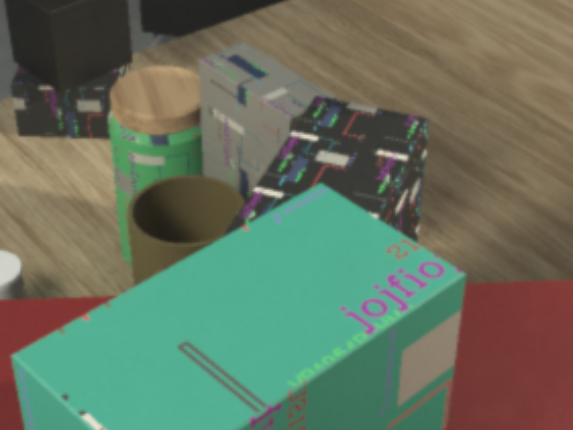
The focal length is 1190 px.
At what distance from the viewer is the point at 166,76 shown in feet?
2.557

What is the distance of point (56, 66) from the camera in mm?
907

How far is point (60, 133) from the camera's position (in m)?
0.958

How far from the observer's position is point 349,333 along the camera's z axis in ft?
1.192

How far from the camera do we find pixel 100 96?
93.5 cm

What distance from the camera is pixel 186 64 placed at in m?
1.053
